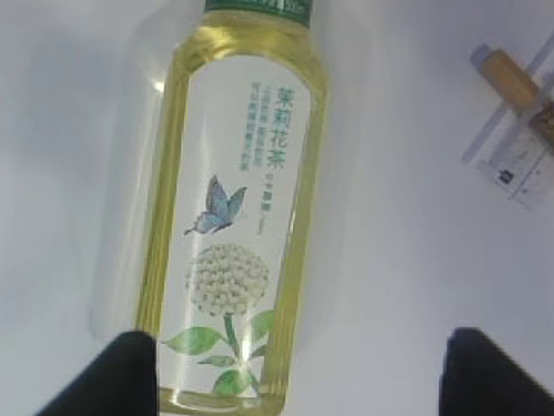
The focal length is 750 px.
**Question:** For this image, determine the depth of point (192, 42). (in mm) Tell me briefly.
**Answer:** Depth: 272 millimetres.

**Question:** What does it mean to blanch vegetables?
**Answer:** Boil briefly, then chill in ice water.

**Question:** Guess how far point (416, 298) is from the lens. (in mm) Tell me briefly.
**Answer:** The depth is 337 millimetres.

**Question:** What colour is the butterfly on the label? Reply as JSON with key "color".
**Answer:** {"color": "blue"}

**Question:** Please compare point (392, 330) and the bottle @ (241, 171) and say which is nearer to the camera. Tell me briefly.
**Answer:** That would be the bottle @ (241, 171).

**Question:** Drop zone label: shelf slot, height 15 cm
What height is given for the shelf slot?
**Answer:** 15 cm

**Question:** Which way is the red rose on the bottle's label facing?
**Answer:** No red rose; the flower is white.

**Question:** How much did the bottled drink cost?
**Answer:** I can't tell the price from the photo.

